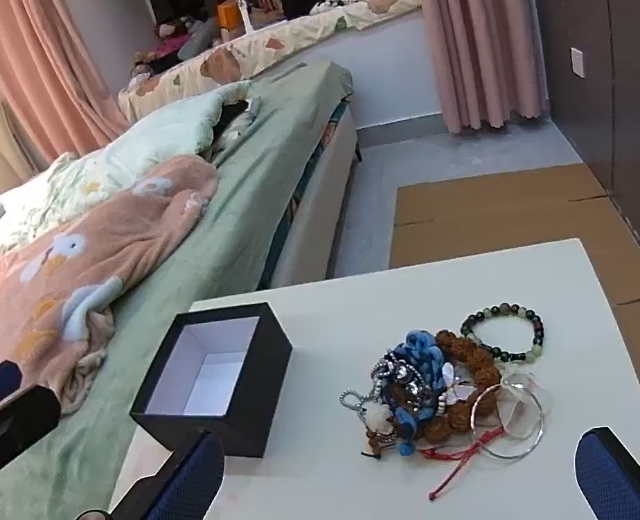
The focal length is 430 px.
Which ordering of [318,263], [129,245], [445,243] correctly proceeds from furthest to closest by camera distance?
[445,243] > [318,263] > [129,245]

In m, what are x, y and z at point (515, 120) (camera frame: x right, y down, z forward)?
(0.811, -0.628, 1.636)

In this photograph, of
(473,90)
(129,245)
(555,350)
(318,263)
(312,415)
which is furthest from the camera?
(473,90)

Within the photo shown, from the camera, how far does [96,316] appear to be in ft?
1.69

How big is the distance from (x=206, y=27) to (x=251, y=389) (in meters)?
2.41

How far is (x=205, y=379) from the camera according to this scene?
39.2 centimetres

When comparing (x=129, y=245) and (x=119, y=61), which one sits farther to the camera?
(x=119, y=61)

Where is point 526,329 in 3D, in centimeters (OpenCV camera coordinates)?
(16.1, 5.3, 30.3)

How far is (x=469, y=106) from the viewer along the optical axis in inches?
59.24

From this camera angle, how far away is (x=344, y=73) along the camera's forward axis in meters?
1.59

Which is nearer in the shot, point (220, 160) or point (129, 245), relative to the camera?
point (129, 245)

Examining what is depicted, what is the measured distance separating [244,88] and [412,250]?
69.5 cm

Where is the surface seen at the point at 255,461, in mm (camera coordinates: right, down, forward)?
(-55, 153, 303)

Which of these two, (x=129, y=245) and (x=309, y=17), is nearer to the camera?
(x=129, y=245)

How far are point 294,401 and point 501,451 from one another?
17.2cm

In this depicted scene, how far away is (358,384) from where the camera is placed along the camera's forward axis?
1.075 feet

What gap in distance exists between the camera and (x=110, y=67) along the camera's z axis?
192.3cm

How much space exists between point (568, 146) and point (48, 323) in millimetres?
1616

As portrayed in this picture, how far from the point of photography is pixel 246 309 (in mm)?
366

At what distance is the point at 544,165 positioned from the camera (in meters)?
1.29

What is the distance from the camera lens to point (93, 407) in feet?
1.41

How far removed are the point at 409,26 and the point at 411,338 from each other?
1584mm

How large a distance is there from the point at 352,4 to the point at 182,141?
1.04 meters
